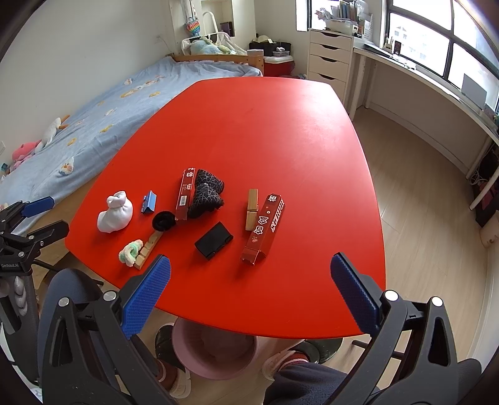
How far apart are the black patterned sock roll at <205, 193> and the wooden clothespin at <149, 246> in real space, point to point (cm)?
~10.1 cm
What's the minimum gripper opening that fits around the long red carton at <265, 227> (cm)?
It measures about 2.5 cm.
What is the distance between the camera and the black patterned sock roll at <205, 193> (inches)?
Maybe 8.8 in.
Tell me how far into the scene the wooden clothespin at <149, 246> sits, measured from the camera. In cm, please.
Roughly 21.7 cm from the viewpoint.
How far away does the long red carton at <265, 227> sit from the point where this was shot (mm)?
Its depth is about 213 mm.
